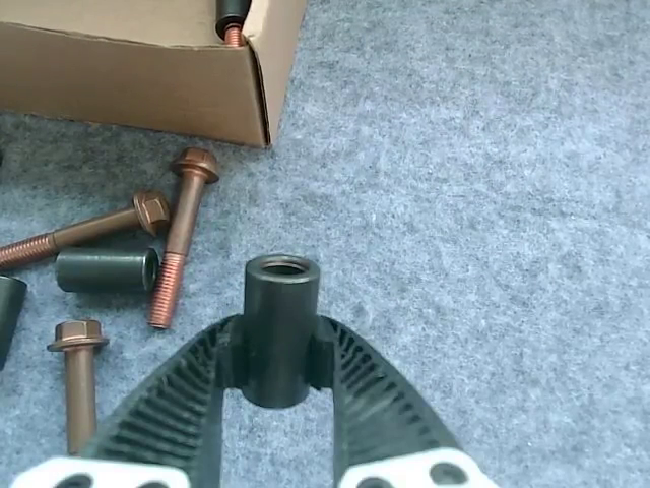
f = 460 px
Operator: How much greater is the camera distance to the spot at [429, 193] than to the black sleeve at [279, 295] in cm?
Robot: 9.3 centimetres.
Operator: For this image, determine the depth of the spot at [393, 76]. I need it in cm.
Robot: 22.0 centimetres.
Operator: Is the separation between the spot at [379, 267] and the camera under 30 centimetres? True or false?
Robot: True.
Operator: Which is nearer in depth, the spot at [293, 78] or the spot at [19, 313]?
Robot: The spot at [19, 313].
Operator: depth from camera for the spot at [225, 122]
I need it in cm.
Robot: 18.8 centimetres.
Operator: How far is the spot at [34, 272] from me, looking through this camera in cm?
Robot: 19.3 centimetres.
